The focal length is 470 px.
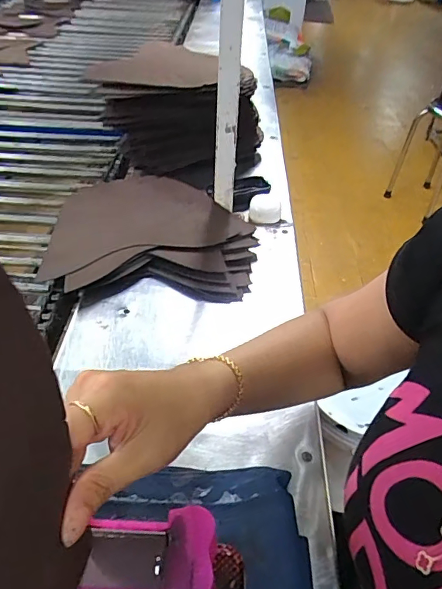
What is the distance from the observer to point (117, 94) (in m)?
0.801

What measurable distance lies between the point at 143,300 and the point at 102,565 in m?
0.384

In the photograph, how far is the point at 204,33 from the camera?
1.733m

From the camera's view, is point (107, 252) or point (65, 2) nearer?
point (107, 252)

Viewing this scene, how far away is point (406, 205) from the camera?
7.277ft

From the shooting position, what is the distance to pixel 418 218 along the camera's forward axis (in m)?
2.197

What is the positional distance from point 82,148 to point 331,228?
50.55 inches

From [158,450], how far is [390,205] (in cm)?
220.2

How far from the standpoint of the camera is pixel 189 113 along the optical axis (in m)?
0.830

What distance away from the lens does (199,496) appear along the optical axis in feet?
1.395

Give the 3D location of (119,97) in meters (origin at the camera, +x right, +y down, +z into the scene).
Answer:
(-0.173, -0.337, 0.801)

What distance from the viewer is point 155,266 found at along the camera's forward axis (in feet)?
2.137

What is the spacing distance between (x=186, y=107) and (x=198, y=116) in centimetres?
2.6

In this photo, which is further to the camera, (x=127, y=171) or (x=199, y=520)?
(x=127, y=171)

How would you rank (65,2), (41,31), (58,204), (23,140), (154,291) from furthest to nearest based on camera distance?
(65,2)
(41,31)
(23,140)
(58,204)
(154,291)

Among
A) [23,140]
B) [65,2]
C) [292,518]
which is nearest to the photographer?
[292,518]

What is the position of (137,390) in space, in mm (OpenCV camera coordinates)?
(-44, 50, 245)

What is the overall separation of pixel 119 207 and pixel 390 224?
5.587ft

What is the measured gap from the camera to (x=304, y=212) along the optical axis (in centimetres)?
204.9

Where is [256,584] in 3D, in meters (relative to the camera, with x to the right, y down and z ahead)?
(0.028, 0.230, 0.372)

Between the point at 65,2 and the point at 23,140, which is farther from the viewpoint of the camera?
the point at 65,2

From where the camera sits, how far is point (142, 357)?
54.3cm

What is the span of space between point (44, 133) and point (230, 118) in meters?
0.576
